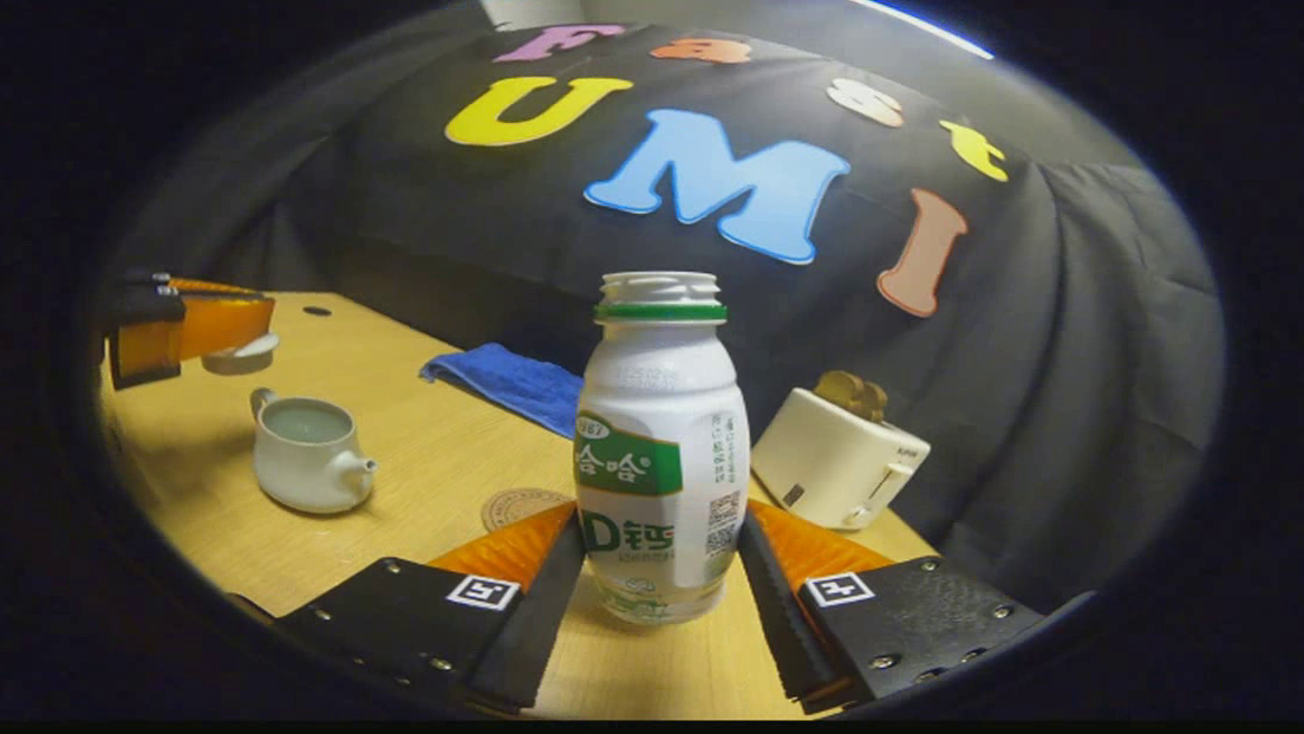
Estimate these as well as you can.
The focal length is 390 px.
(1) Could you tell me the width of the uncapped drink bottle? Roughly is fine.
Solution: 2 inches
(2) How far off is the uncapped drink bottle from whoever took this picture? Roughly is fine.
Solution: 4 inches
